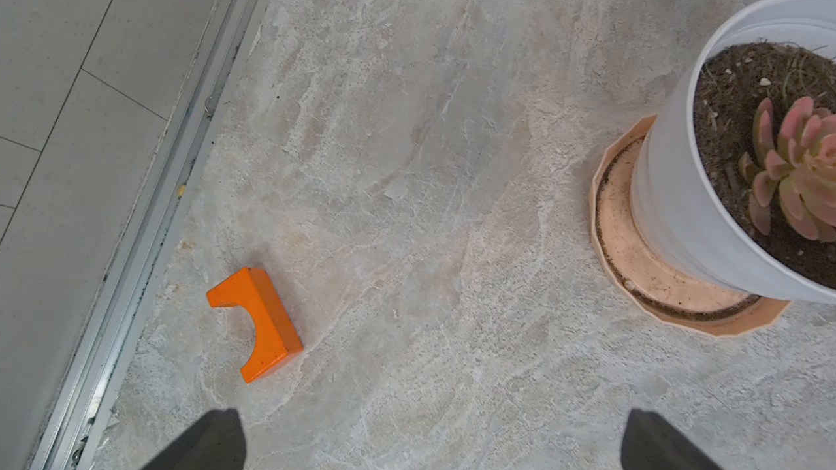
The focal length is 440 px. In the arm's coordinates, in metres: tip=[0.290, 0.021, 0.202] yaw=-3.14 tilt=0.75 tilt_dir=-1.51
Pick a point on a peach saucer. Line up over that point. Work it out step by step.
Peach saucer: pixel (625, 254)
Where the gripper would land: (449, 349)
Offset right in the image: about 0.117 m
Offset up in the image: about 0.056 m
Image right, in the arm's axes = (cos(yaw), sin(yaw)) = (cos(-3.14), sin(-3.14)) = (-1.000, -0.002)
Image up, in the arm's axes = (-sin(yaw), cos(yaw)) = (0.002, -1.000)
Move = offset right * image right + offset up * image up = 0.117 * (-1.000, -0.002) + 0.056 * (0.002, -1.000) = (-0.117, -0.056) m
Goal = tip + move = (0.290, 0.021) + (-0.117, -0.056) = (0.173, -0.035) m
Distance to move = sqrt((-0.117)^2 + (-0.056)^2) = 0.130 m
Lined up before moving (within 0.02 m)? 0.130 >= 0.02, so no
